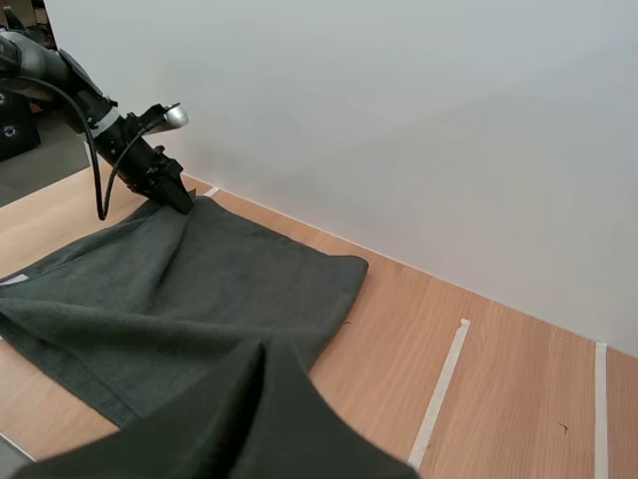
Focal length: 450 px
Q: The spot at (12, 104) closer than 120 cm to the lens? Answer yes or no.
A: no
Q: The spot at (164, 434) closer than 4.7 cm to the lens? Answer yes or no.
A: no
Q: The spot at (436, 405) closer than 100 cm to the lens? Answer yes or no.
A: yes
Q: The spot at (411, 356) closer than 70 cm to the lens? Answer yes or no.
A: yes
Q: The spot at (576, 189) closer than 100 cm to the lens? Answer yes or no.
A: yes
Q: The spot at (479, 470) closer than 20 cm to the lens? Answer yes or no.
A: no
